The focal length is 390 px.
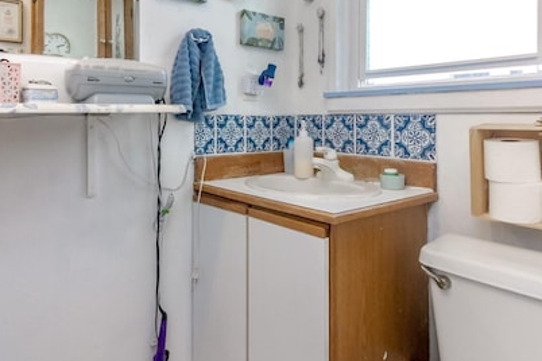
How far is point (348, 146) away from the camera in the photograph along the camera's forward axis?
170 cm

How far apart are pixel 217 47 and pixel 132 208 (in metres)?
0.74

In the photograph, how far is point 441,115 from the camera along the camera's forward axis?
1.41 m

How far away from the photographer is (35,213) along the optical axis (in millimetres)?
1138

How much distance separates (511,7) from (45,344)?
1857 mm

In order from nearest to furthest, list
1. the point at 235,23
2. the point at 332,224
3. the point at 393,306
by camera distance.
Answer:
the point at 332,224 < the point at 393,306 < the point at 235,23

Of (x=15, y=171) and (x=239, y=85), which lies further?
(x=239, y=85)

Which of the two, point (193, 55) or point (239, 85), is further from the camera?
point (239, 85)

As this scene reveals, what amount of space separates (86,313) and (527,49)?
1663mm

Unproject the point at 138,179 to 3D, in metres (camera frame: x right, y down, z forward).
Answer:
(-0.49, 0.00, 1.37)

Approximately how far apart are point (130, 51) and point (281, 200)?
73cm

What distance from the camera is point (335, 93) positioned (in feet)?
5.59

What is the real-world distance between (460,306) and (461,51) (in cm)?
86

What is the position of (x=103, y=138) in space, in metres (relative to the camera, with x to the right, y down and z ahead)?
(-0.58, -0.15, 1.26)

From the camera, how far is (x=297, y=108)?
1.87 metres

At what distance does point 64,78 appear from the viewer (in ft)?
3.74

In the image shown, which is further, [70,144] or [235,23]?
[235,23]

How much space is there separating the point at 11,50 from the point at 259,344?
3.93ft

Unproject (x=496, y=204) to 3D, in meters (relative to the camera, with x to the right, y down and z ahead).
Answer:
(0.61, 0.06, 1.20)

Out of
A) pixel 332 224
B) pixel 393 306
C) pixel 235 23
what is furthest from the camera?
pixel 235 23

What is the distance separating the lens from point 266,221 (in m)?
1.22

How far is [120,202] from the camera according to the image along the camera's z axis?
4.37 ft

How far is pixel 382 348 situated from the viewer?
1273 millimetres
